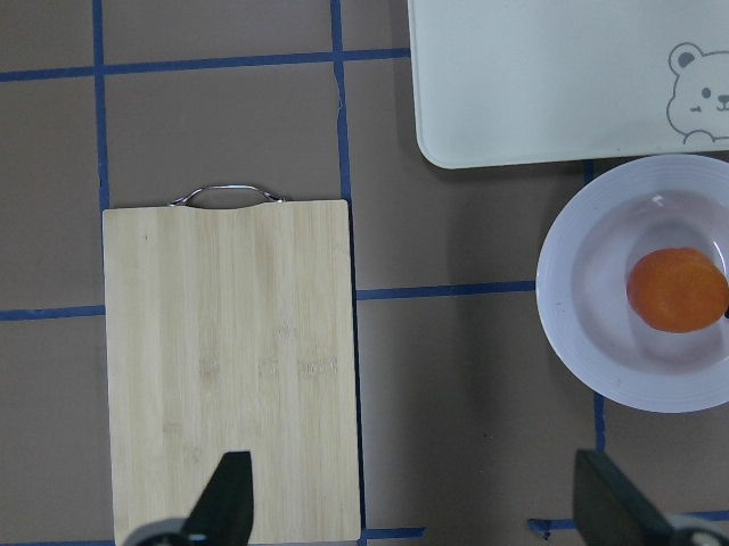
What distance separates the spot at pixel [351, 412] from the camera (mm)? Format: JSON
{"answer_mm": 518}
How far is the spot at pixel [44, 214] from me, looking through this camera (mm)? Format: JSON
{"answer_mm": 530}
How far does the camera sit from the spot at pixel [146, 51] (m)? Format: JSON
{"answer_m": 0.528}
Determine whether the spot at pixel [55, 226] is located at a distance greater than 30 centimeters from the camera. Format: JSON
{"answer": true}
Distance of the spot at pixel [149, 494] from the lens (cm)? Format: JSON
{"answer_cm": 52.1}
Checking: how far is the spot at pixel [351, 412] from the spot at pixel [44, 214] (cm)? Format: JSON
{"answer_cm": 36.5}
